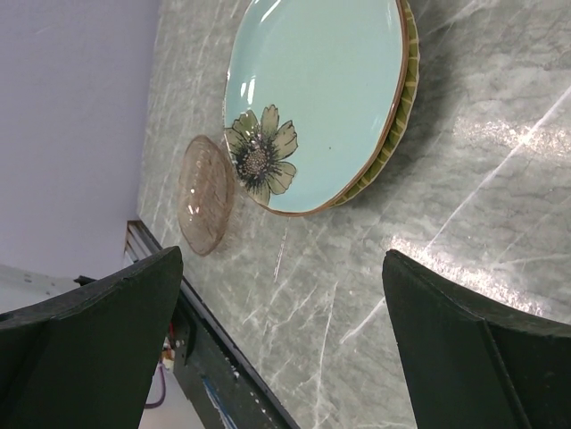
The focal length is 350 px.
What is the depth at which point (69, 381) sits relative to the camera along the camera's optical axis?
0.250ft

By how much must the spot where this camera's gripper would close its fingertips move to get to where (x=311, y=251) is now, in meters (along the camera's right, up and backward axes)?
(0.022, -0.016, -0.160)

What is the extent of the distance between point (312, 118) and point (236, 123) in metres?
0.10

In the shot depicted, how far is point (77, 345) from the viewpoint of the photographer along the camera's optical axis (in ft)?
0.26

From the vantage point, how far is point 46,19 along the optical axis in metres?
0.59

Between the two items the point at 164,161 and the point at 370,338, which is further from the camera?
the point at 164,161

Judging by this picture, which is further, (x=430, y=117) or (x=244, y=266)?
(x=244, y=266)

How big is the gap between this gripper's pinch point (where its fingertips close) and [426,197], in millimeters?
121

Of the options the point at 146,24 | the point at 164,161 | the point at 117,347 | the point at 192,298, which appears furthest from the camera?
the point at 146,24

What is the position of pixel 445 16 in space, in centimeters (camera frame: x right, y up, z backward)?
(9.5, 12.1, -21.5)

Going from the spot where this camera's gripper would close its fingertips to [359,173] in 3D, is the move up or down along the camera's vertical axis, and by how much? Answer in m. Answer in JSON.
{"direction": "up", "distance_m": 0.043}

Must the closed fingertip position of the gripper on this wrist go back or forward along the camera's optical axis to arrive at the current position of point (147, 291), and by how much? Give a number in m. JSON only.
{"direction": "back", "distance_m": 0.034}

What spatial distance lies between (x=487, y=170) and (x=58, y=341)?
206mm

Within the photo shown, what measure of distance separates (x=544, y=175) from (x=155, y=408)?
577 mm

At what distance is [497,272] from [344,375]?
0.486 ft

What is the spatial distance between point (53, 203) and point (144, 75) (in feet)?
1.01

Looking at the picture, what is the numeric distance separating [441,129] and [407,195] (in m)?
0.05

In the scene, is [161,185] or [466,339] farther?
[161,185]

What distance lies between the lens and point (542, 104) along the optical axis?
0.17 metres

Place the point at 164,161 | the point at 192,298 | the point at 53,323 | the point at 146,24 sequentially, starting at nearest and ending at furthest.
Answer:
the point at 53,323, the point at 192,298, the point at 164,161, the point at 146,24

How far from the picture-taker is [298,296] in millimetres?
323

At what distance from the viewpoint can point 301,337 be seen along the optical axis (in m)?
0.32

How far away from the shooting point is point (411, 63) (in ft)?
0.67

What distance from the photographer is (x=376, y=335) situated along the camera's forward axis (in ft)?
0.83

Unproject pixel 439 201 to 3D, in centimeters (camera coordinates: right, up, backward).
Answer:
(9.1, 0.7, -21.7)

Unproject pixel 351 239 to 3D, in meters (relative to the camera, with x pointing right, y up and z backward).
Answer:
(0.046, -0.020, -0.273)

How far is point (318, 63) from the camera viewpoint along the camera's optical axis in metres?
0.27
